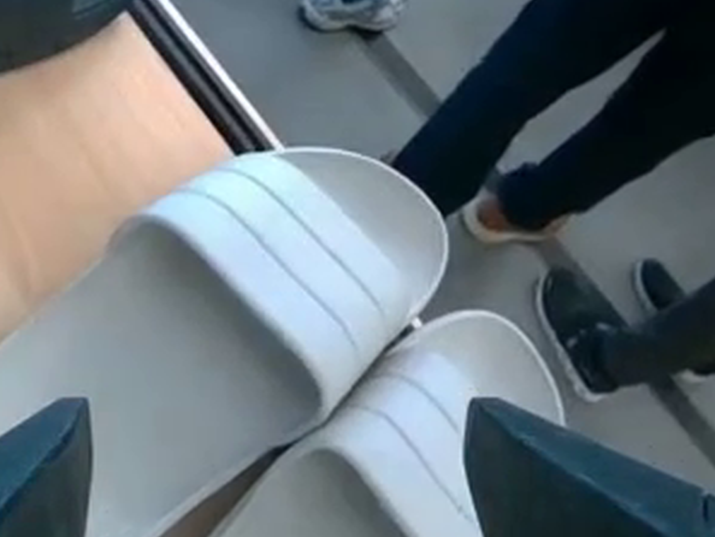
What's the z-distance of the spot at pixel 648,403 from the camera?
180.3 cm
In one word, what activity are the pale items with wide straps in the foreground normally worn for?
Walking
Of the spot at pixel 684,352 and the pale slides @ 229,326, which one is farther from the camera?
the spot at pixel 684,352
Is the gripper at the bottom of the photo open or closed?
The gripper is open.
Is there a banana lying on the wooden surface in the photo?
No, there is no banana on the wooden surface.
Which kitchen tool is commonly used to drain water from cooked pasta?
A colander
